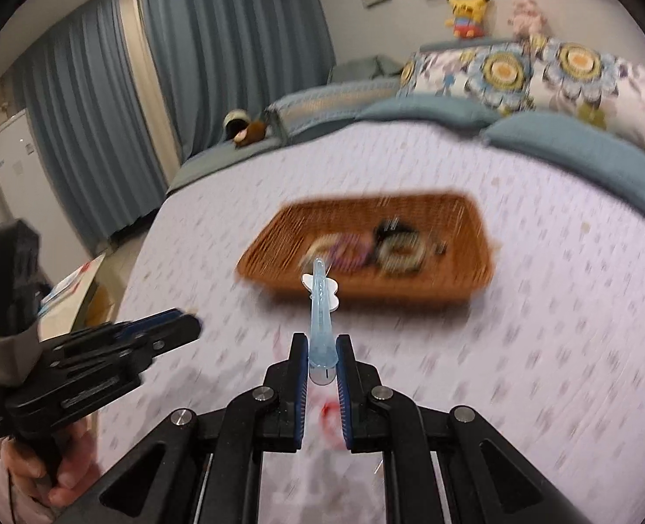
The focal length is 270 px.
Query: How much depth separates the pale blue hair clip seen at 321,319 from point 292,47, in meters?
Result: 1.69 metres.
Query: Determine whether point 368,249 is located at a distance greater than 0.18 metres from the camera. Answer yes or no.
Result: Yes.
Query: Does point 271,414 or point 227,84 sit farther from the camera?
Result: Point 227,84.
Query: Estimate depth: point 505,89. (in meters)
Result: 0.62 metres.
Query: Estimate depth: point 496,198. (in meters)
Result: 0.43 metres.
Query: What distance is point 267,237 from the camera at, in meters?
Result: 0.37 metres.
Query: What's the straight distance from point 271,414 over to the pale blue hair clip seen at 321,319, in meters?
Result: 0.06 metres.
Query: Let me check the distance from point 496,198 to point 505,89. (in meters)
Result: 0.60 metres.
